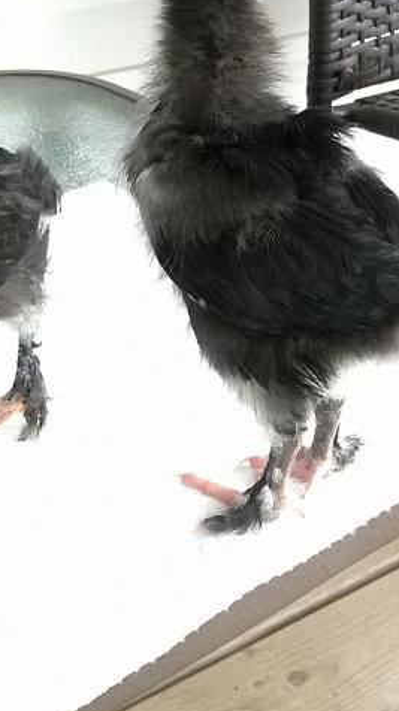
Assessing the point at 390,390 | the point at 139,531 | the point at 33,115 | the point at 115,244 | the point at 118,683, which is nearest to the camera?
the point at 118,683

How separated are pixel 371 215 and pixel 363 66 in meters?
0.75

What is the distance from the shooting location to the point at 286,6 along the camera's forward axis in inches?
77.7

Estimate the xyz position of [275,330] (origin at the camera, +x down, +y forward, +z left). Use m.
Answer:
(-0.01, 0.70, -0.05)

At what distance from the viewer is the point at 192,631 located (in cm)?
66

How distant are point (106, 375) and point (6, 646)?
1.05ft

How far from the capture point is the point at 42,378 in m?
0.89

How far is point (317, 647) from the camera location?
151cm

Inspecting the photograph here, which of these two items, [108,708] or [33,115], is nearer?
[108,708]

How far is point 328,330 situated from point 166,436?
202 mm

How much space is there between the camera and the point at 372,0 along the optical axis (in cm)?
140

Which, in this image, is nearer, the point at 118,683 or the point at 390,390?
the point at 118,683

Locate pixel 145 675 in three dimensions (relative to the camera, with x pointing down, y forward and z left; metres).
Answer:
(0.17, 0.64, 0.03)

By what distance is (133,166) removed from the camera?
741 mm

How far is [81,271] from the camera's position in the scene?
1095mm

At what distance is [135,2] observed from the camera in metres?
1.82

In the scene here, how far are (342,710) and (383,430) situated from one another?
0.68 m

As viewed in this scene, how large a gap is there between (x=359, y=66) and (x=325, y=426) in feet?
2.42

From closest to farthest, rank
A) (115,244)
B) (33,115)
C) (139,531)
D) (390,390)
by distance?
(139,531) → (390,390) → (115,244) → (33,115)

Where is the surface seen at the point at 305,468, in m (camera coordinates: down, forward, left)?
(0.08, 0.80, -0.07)

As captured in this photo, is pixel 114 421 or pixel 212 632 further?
pixel 114 421

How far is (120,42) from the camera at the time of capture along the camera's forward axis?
1837mm

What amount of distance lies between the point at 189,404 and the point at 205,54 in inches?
11.5
